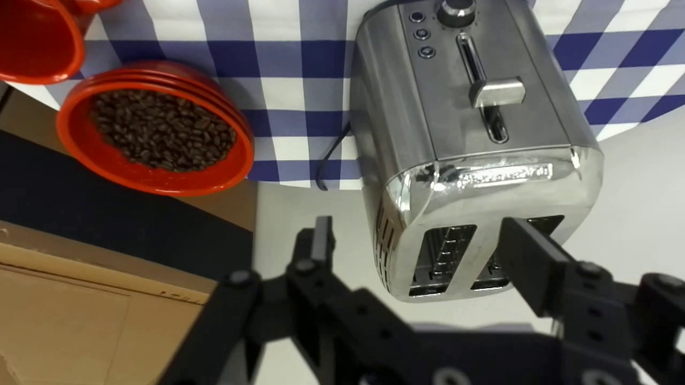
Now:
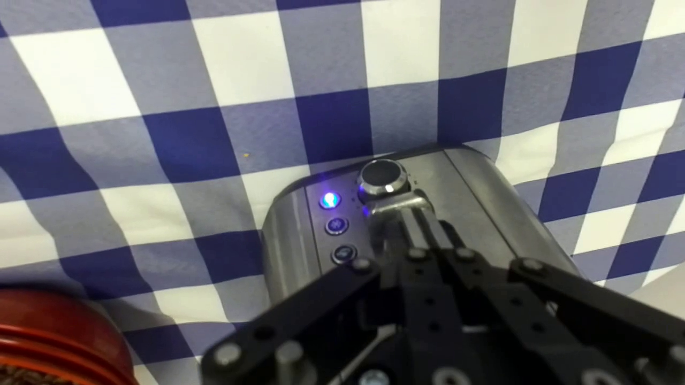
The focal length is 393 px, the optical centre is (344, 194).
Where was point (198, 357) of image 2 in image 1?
[275, 137]
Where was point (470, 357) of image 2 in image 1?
on the gripper
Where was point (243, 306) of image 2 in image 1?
[317, 100]
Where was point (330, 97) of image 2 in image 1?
out of view
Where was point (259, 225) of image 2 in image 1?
[349, 37]
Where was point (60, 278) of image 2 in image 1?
[202, 57]
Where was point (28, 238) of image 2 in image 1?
[187, 22]
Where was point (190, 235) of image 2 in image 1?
[299, 38]
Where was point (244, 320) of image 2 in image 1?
[316, 112]
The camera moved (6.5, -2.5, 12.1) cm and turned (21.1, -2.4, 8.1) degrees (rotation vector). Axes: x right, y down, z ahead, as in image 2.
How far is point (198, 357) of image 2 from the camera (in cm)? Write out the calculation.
Same point in image 1: (275, 137)
Lens distortion: small
Without the rotation = (275, 137) rotated by (-21.1, 2.4, -8.1) degrees = (294, 292)
Shift in x = 294 − 198 = 96 px
Pixels from centre = 294 − 344 = -50 px
Depth = (focal length × move right − pixels from centre × move ahead) ÷ shift = (393 × 6.5 − (-50) × 12.1) ÷ 96 = (2554.5 − (-605)) ÷ 96 = 3159.5 ÷ 96 = 32.9 cm
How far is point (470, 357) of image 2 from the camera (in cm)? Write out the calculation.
Same point in image 1: it moves with the camera, so can't triangulate
Depth ≈ 7.6 cm
